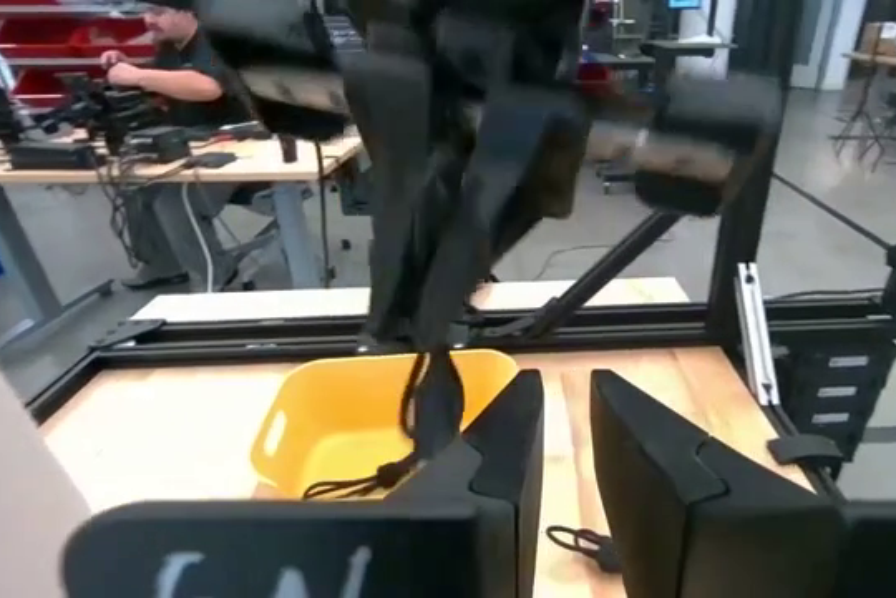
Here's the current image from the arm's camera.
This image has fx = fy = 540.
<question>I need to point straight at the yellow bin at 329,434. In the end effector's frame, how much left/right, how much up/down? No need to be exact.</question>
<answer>It's 19 centimeters left and 23 centimeters down.</answer>
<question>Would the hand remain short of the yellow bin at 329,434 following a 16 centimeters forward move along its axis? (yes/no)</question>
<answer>Yes.</answer>
